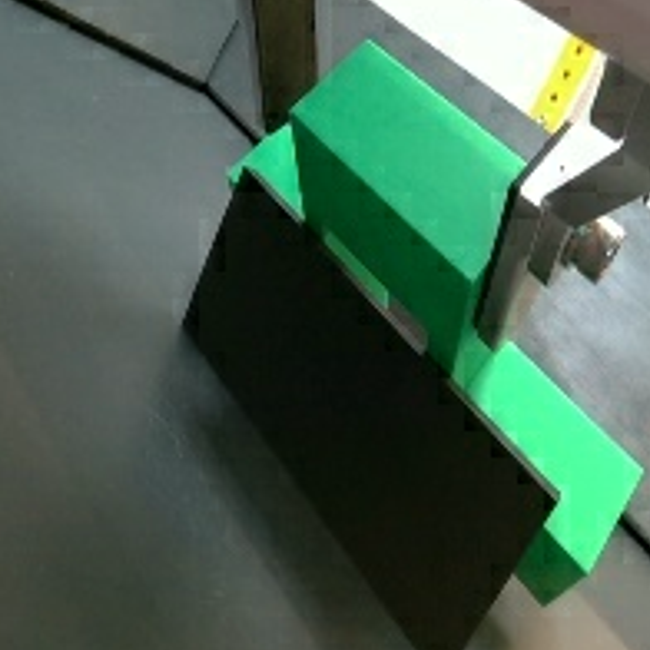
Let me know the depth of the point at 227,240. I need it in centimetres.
~17.5 cm

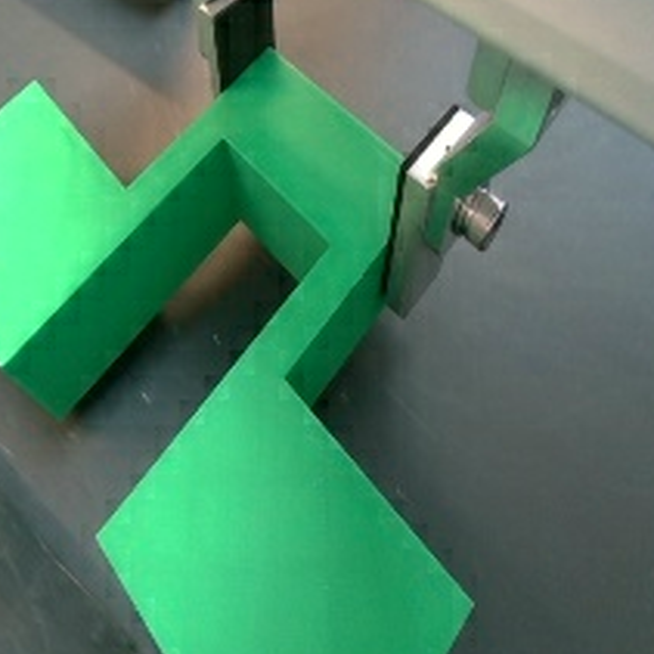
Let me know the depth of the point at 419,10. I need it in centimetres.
~22.8 cm

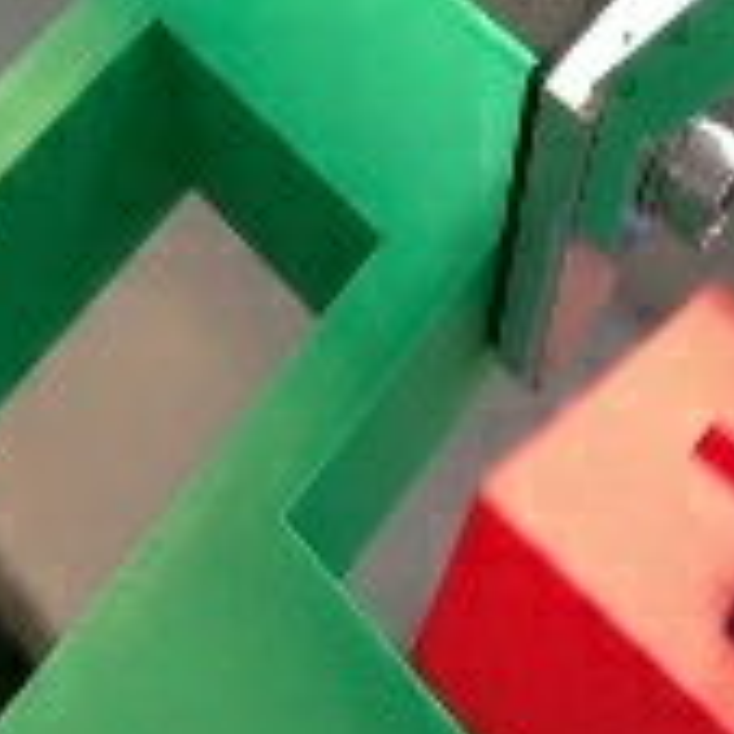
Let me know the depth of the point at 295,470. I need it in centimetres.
~11.5 cm

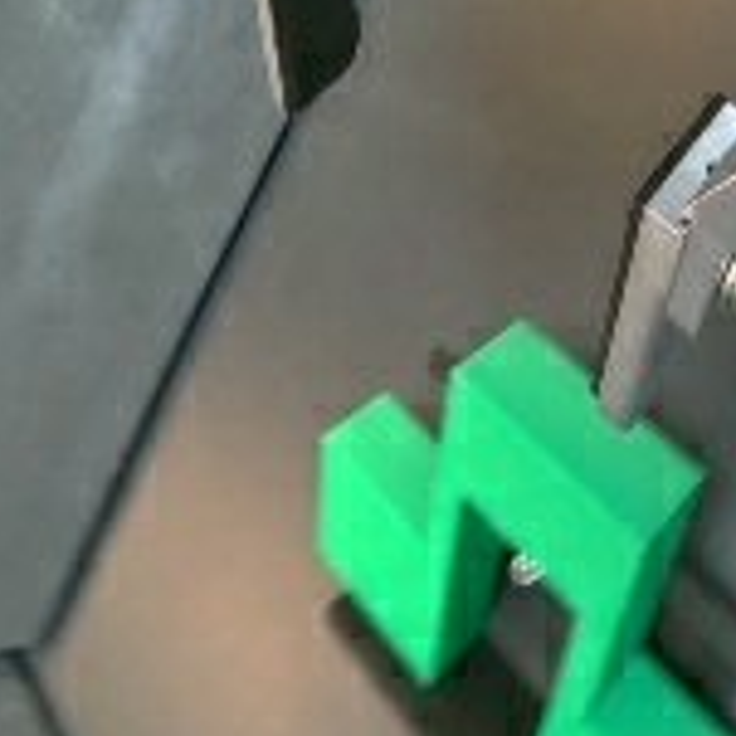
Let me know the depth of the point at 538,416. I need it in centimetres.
~19.6 cm

